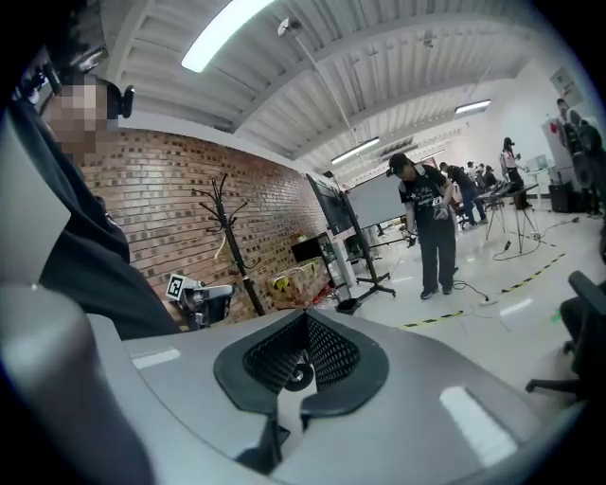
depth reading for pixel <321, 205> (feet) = 5
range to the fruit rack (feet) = No fruit rack visible
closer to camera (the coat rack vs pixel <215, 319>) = pixel <215, 319>
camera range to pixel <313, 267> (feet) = 5
